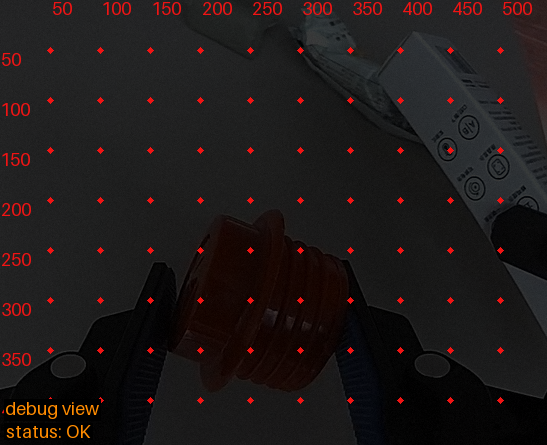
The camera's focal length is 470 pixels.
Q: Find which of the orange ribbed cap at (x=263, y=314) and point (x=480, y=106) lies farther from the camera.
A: point (x=480, y=106)
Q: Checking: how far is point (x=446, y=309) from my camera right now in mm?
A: 208
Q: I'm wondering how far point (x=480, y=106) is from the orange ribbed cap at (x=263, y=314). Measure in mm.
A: 102
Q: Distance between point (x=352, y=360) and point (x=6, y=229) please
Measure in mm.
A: 166
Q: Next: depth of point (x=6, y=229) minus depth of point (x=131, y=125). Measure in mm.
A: -48
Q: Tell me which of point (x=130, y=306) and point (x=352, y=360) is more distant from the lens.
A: point (x=130, y=306)
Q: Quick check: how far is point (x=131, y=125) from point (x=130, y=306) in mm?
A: 101
